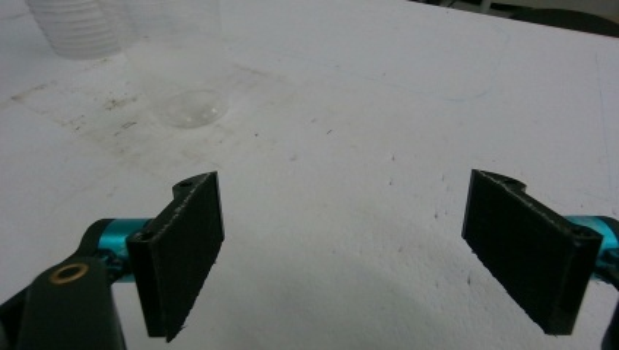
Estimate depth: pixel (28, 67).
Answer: The depth is 25.4 cm.
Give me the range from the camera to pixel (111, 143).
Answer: Looks like 18.6 cm.
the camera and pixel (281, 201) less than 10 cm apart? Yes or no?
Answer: no
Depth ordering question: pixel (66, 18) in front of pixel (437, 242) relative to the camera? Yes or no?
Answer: no
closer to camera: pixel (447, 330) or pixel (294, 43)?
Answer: Pretty sure it's pixel (447, 330).
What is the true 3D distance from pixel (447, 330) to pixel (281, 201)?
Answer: ~8.7 cm
